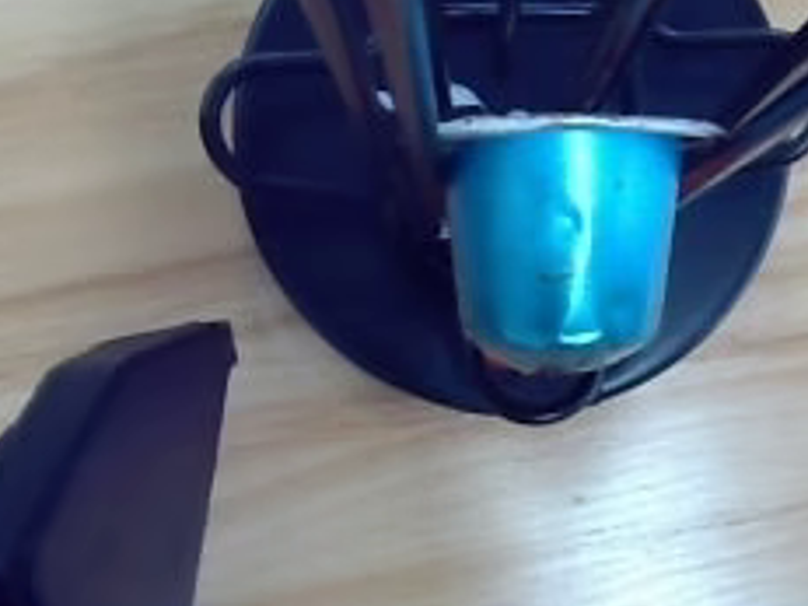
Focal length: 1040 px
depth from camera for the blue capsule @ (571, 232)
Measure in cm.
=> It's about 10.7cm away.
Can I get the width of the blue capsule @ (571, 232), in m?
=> Maybe 0.025m.
